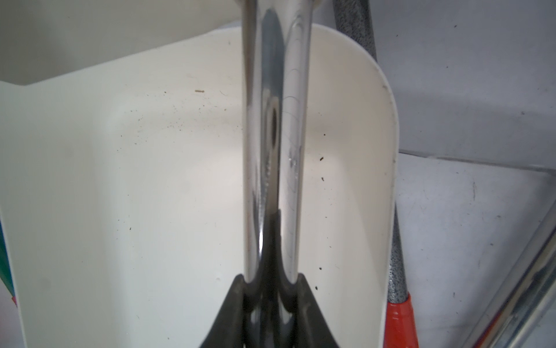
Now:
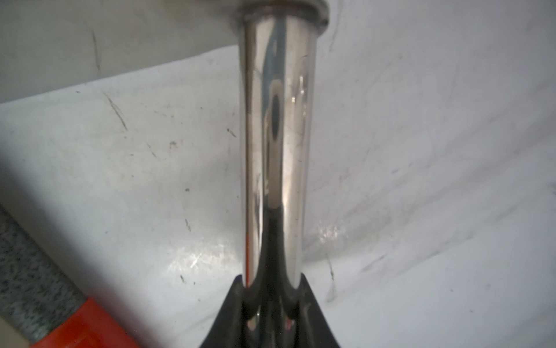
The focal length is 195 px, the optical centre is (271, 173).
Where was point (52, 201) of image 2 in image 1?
[411, 220]
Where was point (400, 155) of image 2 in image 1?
out of view
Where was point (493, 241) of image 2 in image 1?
out of view
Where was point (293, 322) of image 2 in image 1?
on the gripper
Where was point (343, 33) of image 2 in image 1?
out of view
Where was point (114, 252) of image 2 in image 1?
[428, 261]
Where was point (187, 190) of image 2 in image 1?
[496, 242]
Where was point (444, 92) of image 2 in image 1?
out of view
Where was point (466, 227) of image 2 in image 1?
out of view
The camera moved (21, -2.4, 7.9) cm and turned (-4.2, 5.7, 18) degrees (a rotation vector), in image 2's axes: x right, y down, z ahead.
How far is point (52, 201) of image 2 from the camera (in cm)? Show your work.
Same point in image 1: (411, 220)
Lens distortion: small
Corrected for the turn = (411, 220) rotated by (4.2, -5.7, -18) degrees = (388, 164)
Shift in x = 388 - 52 = 336 px
Pixels from centre = 388 - 271 = 117 px
Depth = (focal length * move right - pixels from centre * move ahead) / shift = (195 * 21 - 117 * 7.9) / 336 = (4095 - 924.3) / 336 = 3170.7 / 336 = 9.4 cm
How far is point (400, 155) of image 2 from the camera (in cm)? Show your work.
Same point in image 1: out of view, so can't triangulate
Estimated depth: about 9.3 cm
